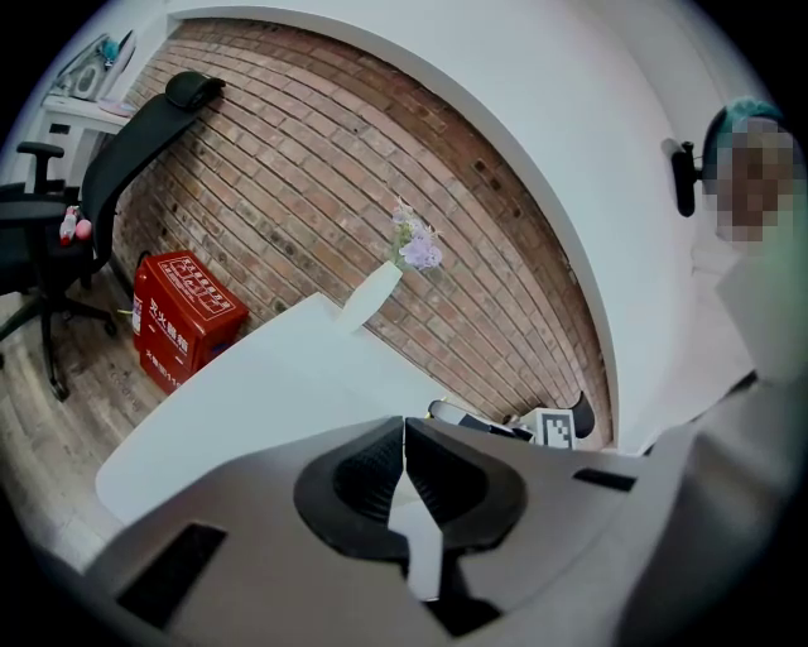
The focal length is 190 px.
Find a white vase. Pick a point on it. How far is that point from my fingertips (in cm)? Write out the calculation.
Where the fingertips would meet: pixel (418, 410), depth ≈ 11.0 cm
White vase: pixel (369, 297), depth ≈ 46.6 cm
Ahead = object depth - fingertip depth = 46.6 - 11.0 = 35.6 cm
Right of the fingertips ≈ -9.7 cm
Down from the fingertips ≈ -11.6 cm
Distance = √(ahead² + right² + down²) = √(35.6² + (-9.7)² + (-11.6)²) = 38.7 cm
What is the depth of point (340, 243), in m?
0.54
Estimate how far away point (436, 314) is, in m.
0.64
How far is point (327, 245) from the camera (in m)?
0.53
